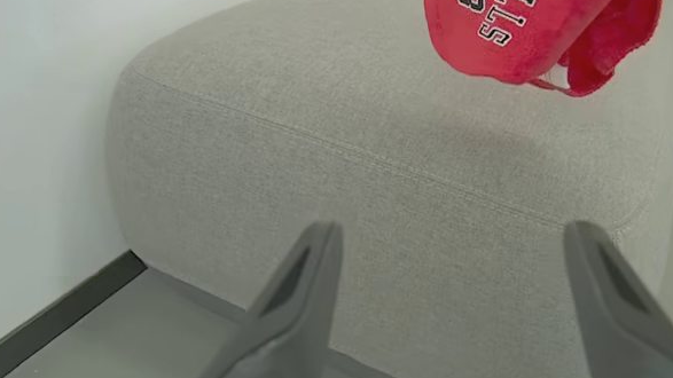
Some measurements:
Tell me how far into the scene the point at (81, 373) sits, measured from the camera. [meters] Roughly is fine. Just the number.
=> 0.71
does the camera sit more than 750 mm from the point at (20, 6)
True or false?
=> False.
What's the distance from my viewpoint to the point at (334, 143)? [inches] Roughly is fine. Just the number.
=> 19
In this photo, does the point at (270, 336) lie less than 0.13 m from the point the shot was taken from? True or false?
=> True.
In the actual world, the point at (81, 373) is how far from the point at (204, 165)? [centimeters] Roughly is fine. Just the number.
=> 32
